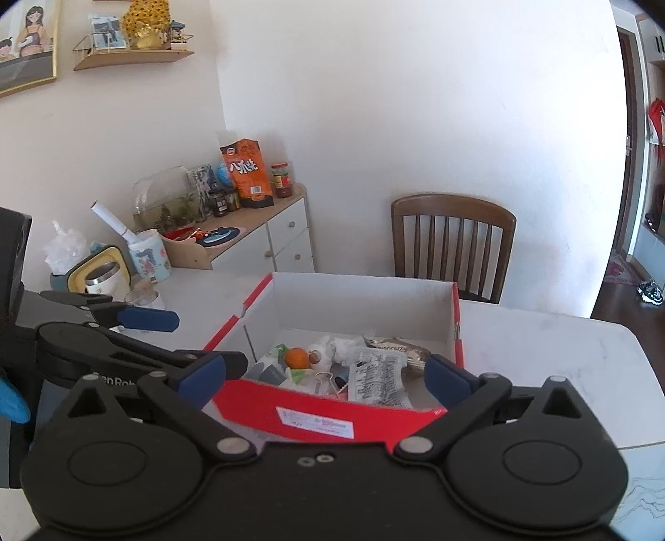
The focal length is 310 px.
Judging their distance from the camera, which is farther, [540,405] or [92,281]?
[92,281]

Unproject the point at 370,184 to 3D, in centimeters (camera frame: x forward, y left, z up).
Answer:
(112.8, -16.7, 38.2)

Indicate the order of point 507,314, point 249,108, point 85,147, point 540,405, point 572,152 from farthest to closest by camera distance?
point 249,108 > point 572,152 > point 85,147 > point 507,314 > point 540,405

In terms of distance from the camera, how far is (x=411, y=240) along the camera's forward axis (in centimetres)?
114.1

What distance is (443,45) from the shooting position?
0.75 m

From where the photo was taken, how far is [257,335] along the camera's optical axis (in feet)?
1.46

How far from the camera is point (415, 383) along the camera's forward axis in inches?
15.13

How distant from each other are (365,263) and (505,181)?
0.67 meters

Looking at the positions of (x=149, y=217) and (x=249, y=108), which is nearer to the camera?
(x=149, y=217)

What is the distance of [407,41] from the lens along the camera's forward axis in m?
0.79

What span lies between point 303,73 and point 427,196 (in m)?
0.66

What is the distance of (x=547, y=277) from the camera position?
1.02m

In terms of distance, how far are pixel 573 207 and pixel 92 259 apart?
1.51 m

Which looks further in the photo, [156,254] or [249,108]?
[249,108]

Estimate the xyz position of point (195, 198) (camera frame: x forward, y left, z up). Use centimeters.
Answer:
(97.9, 45.1, 29.8)

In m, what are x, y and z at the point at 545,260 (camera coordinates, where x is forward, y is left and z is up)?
(0.990, -0.860, 0.096)

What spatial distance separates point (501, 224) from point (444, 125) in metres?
0.39

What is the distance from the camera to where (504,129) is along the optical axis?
2.720 ft

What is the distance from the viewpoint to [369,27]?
0.80 meters

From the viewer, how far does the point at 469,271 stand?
108.0 centimetres

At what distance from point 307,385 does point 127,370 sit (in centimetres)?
28.0

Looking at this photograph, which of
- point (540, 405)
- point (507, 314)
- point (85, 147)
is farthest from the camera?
point (85, 147)

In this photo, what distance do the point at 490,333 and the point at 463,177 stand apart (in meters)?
0.74
